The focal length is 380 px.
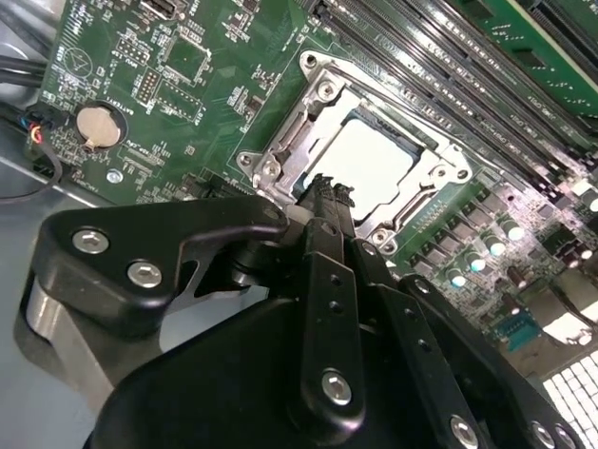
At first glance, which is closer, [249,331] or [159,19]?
[249,331]

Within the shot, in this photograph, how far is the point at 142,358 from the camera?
6.7 cm

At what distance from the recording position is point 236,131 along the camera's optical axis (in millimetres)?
181

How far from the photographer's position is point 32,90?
0.188 metres

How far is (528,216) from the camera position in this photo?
0.666ft

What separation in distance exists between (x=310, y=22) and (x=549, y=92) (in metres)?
0.108

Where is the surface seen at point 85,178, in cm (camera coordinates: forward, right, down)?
(19.6, -11.2, -2.4)

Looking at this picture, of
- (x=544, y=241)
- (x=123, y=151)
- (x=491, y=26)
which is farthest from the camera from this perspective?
(x=544, y=241)

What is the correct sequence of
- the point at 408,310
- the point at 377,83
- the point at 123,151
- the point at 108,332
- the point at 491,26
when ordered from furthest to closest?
1. the point at 123,151
2. the point at 377,83
3. the point at 491,26
4. the point at 408,310
5. the point at 108,332

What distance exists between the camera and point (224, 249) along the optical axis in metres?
0.105

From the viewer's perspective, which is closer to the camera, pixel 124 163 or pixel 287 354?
pixel 287 354

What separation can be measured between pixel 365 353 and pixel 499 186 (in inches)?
5.89

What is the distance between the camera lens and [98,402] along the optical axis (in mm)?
63

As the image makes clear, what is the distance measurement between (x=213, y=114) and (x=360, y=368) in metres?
0.142

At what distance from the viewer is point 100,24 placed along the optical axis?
157 mm

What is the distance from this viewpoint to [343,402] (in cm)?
6.1

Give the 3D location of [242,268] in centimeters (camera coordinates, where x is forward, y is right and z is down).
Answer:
(10.7, -1.6, 1.3)

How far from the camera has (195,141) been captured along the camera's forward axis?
0.603 feet

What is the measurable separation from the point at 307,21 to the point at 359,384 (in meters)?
0.144

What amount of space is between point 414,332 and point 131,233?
0.066 m

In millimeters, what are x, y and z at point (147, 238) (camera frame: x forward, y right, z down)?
(78, -31, 3)

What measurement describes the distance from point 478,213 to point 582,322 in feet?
0.284

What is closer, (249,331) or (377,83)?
(249,331)
